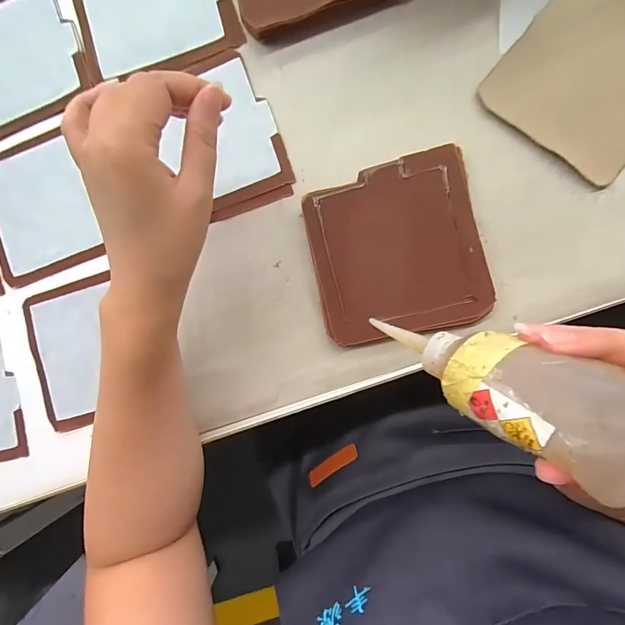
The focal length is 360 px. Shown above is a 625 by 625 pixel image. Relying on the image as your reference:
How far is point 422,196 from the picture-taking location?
0.294 m

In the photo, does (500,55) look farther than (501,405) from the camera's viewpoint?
Yes

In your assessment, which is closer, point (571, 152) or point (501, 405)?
point (501, 405)

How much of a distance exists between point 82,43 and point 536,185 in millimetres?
407

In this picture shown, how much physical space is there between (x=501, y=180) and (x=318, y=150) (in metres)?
0.148

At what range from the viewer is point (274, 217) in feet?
1.014

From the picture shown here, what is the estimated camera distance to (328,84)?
310mm

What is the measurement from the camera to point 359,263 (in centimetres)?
29.6

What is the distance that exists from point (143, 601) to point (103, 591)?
1.30 inches

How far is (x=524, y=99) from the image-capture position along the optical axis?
0.971 feet

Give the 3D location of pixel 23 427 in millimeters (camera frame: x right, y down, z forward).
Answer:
(-264, 105, 310)

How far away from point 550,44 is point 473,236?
0.161 meters

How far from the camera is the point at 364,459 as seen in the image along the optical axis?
36.6 centimetres

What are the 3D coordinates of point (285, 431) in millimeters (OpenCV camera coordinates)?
(-37, 159, 468)

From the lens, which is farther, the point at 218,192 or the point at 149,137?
the point at 218,192

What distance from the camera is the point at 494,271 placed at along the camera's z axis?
29.8 centimetres

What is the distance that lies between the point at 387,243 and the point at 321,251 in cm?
5.3

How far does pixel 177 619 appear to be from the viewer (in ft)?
0.744

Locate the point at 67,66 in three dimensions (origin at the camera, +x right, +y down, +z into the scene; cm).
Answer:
(-21.9, -21.8, 31.8)

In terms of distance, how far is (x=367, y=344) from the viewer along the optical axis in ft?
0.957

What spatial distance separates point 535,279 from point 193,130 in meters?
0.271
